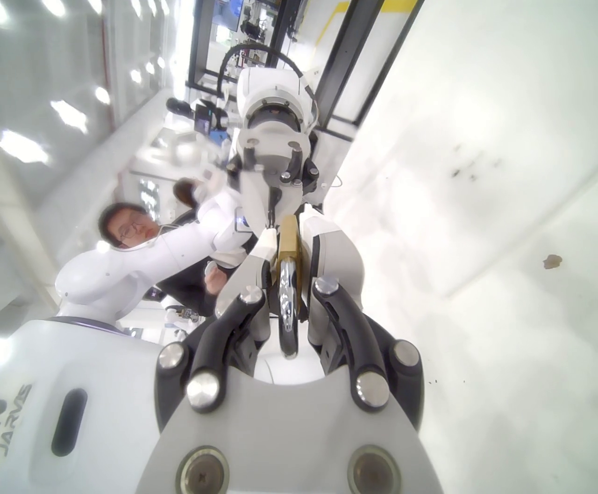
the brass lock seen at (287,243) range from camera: 4.1 inches
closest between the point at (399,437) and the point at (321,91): the point at (399,437)
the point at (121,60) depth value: 140.2 inches
